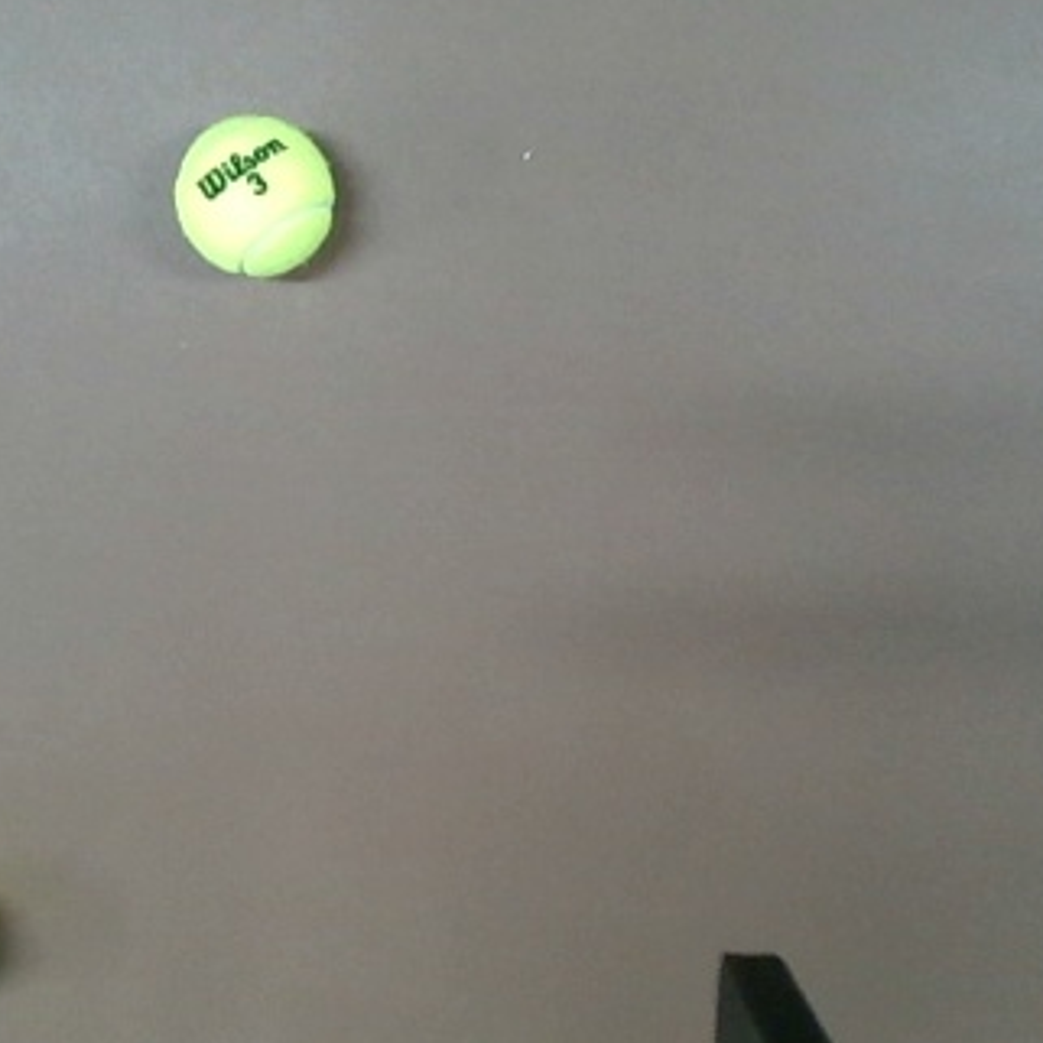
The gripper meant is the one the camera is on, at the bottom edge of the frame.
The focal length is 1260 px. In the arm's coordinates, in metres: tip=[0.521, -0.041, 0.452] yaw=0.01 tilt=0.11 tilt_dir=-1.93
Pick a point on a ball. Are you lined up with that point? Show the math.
Ball: pixel (255, 193)
Spot straight below the gripper: (441, 497)
Offset right in the picture ≈ -0.074 m
Offset up in the picture ≈ 0.140 m
Picture right, in the arm's axes = (cos(yaw), sin(yaw)) = (cos(0.01), sin(0.01)) = (1.000, 0.010)
Picture up, in the arm's axes = (-sin(yaw), cos(yaw)) = (-0.010, 1.000)
Move = offset right × picture right + offset up × picture up = -0.074 × (1.000, 0.010) + 0.140 × (-0.010, 1.000) = (-0.075, 0.139) m
Goal = tip + move = (0.521, -0.041) + (-0.075, 0.139) = (0.446, 0.098) m
Length of the move = √((-0.075)² + 0.139²) = 0.158 m
Lined up (within 0.02 m)? 0.158 ≥ 0.02, so no
